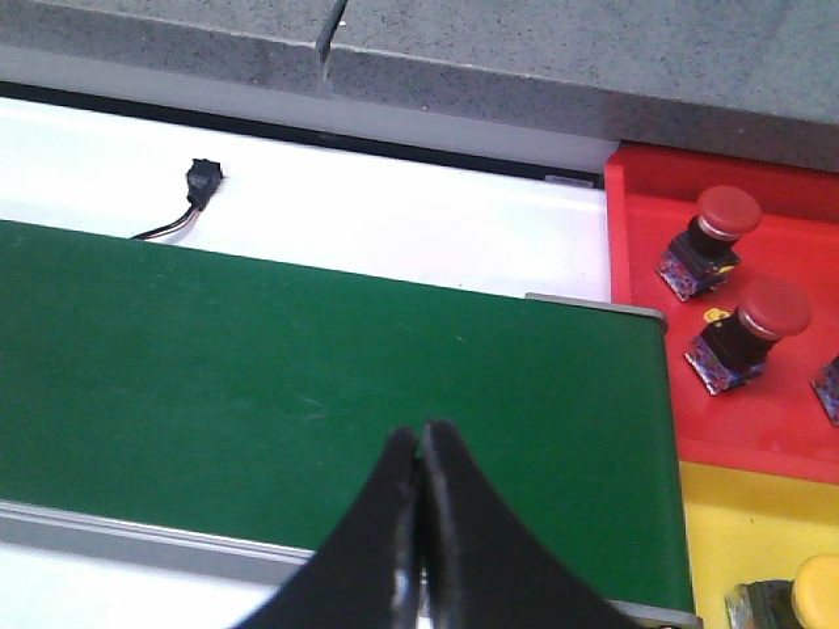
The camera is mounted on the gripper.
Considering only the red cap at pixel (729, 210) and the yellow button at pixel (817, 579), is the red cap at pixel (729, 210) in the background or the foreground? the background
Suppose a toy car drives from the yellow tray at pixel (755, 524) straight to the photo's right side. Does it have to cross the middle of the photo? no
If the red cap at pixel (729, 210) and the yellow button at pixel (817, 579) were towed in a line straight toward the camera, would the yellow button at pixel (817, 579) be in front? yes
